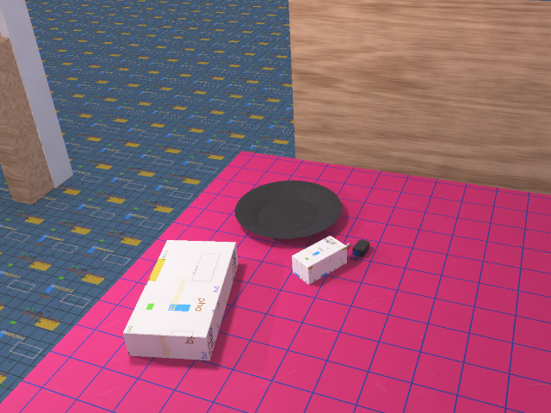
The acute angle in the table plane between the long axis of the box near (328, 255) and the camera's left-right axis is 38°.
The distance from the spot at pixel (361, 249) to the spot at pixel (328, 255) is 64 mm.
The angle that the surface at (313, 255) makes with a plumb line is 90°.
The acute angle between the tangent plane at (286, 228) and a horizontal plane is 4°.
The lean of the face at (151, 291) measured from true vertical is 90°.
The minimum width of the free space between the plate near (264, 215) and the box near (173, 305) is 54 mm.
